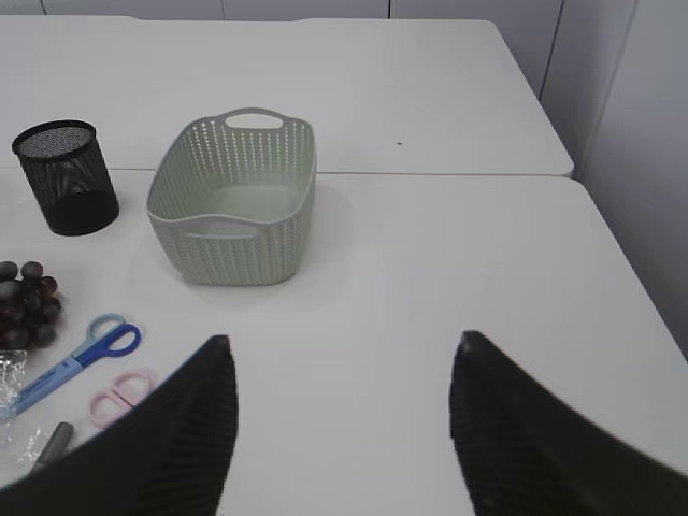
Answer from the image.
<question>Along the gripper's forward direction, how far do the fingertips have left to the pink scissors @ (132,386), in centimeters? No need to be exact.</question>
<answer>~26 cm</answer>
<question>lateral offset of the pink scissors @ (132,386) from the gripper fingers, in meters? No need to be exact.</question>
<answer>Left by 0.17 m</answer>
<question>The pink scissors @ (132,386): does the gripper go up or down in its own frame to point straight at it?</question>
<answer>Down</answer>
